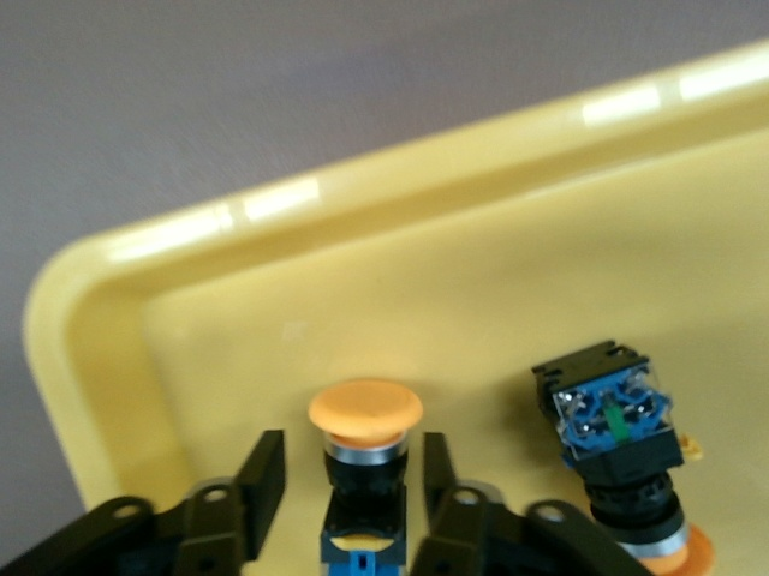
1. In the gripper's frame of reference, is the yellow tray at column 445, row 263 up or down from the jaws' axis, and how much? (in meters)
up by 0.068
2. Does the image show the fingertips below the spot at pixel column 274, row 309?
yes
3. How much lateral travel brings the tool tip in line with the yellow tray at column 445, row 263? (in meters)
right by 0.032
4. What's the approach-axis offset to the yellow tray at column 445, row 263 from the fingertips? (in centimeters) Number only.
1.5
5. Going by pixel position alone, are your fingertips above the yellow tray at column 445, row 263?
no
